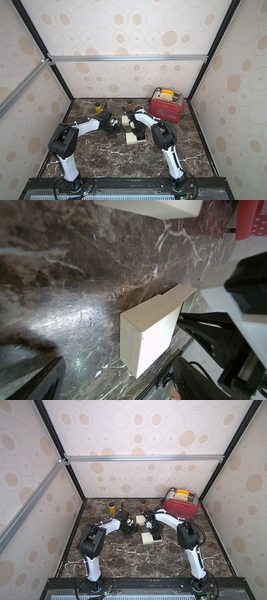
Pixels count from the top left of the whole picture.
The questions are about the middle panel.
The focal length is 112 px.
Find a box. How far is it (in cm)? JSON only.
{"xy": [146, 335], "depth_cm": 11.7}
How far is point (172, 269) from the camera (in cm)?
17.7
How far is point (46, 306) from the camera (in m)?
0.08
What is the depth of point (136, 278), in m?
0.13
